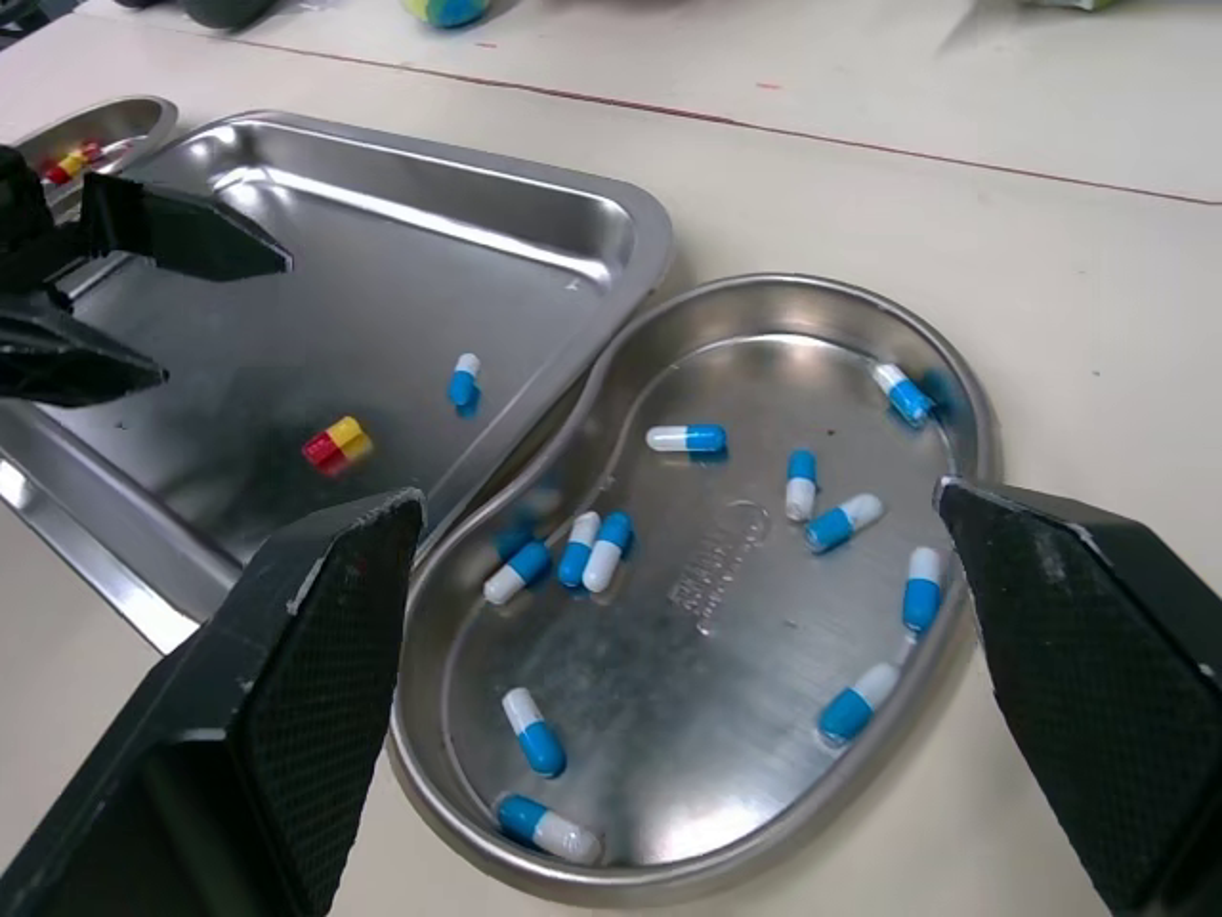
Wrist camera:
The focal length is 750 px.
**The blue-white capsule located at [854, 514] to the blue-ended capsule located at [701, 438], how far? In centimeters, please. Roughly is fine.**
5 cm.

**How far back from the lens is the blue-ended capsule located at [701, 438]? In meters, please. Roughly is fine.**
0.21 m.

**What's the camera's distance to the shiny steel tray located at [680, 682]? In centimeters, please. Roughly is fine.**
18 cm.

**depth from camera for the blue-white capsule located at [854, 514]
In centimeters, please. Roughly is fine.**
19 cm.

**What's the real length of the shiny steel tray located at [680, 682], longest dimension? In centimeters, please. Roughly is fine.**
17 cm.

